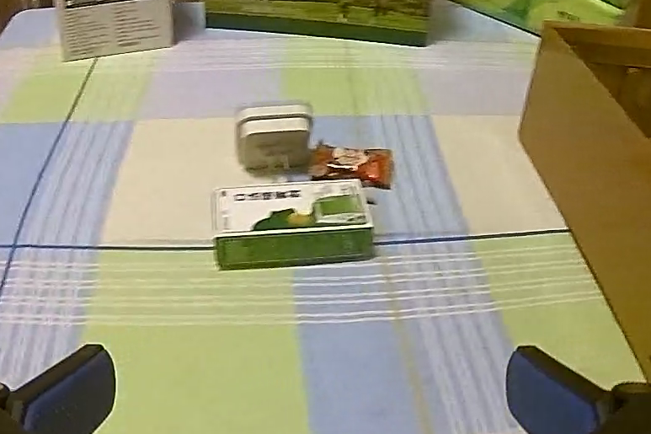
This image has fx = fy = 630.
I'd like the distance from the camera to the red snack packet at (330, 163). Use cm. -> 53.0 centimeters.
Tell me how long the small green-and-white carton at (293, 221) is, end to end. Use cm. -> 11.3 centimeters.
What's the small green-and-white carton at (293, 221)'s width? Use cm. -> 6.3 centimeters.
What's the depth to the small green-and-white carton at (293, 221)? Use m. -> 0.450 meters.
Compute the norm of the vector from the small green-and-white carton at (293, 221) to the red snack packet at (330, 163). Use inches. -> 3.8 inches.
